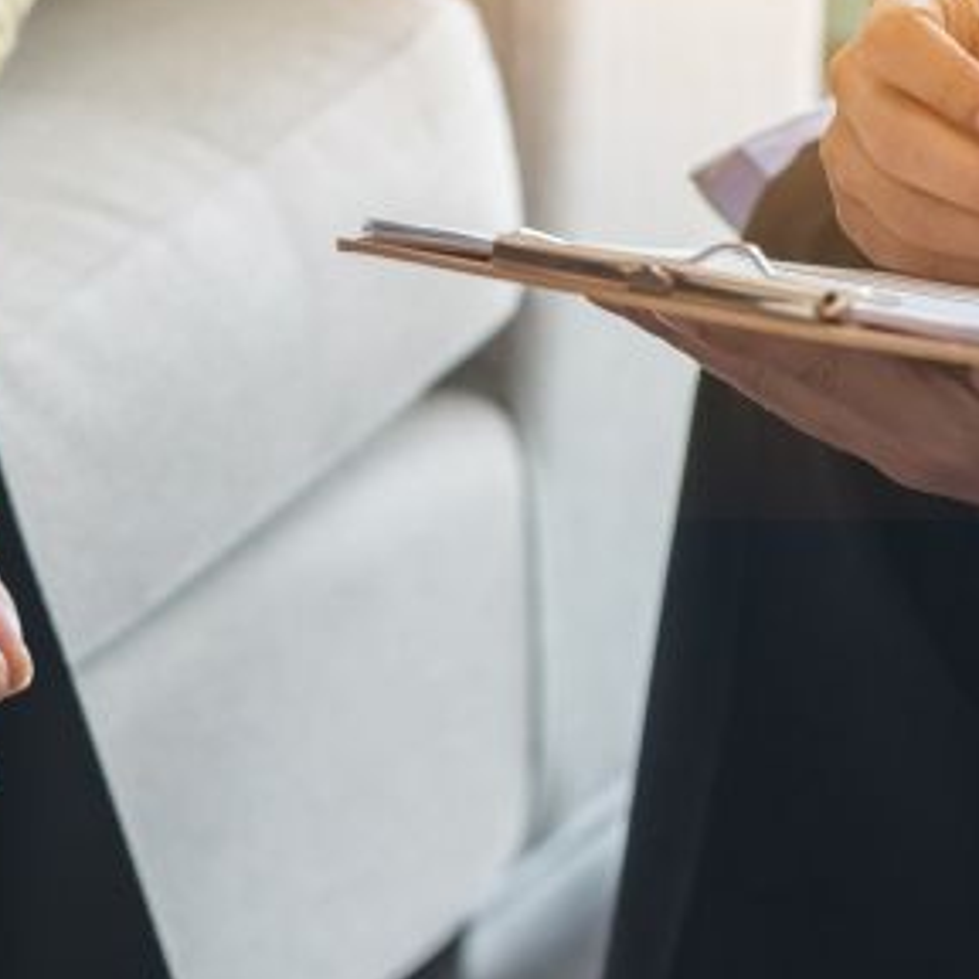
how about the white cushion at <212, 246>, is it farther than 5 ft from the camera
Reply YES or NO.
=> YES
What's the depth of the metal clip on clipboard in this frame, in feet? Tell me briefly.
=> Looks like 4.6 ft.
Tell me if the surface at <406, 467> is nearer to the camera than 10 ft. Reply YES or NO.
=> YES
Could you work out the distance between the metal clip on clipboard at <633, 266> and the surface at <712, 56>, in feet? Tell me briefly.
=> I get 2.9 ft.
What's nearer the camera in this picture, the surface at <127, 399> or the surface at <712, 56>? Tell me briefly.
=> The surface at <127, 399> is in front.
